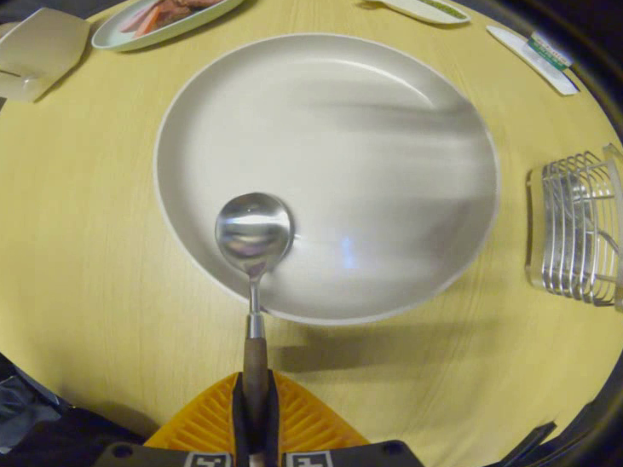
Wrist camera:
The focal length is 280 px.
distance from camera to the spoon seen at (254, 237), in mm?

154mm

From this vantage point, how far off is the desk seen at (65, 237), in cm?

18.7cm

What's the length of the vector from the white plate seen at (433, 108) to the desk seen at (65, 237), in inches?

13.1in

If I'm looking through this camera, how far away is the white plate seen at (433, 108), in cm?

16.9cm

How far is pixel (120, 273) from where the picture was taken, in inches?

7.1in

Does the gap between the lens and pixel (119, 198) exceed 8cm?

Yes

